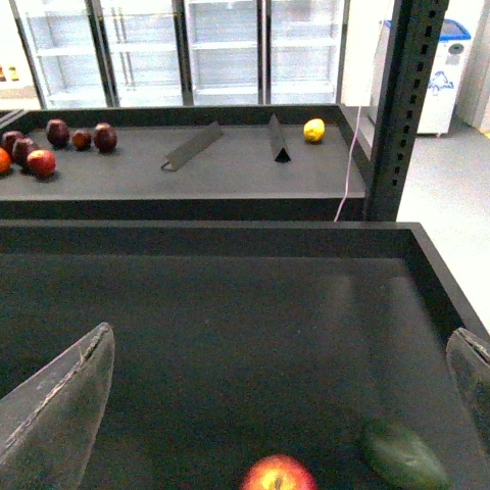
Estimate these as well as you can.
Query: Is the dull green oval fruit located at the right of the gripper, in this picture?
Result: Yes.
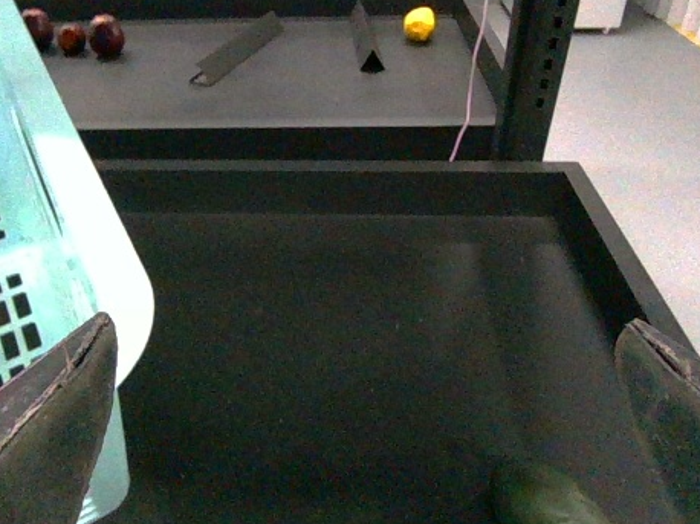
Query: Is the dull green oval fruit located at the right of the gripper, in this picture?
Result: Yes.
